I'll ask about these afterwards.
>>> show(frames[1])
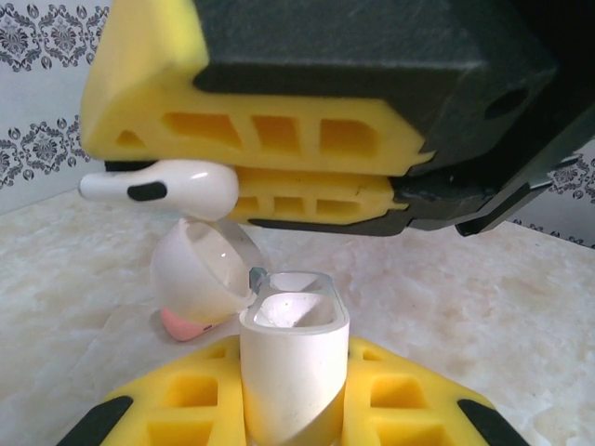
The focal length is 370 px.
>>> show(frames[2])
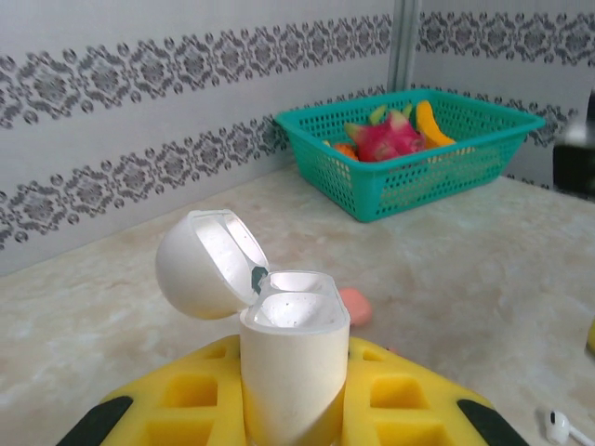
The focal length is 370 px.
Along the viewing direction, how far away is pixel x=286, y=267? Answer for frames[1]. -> 43.2 cm
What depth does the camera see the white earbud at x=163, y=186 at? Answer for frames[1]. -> 6.5 cm
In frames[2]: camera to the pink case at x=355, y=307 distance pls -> 35.6 cm
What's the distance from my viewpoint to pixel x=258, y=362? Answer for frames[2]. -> 6.4 cm
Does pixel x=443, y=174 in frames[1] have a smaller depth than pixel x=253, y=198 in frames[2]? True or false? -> True
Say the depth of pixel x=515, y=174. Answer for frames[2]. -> 68.4 cm
